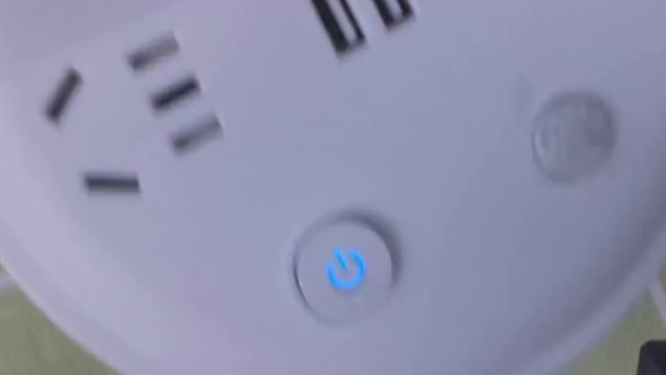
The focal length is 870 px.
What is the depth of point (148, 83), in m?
0.129
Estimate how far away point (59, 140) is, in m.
0.129
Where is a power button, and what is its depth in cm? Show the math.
Position in the image: (343, 261)
Opposite edges: (332, 220), (356, 318)
Size in the image = √((356 − 332)² + (318 − 220)²) = 101 px
Actual size ≈ 1.6 cm
Depth = focal length × actual size ÷ size in the image = 870 × 1.6 ÷ 101 = 13.8 cm
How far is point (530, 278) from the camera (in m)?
0.143
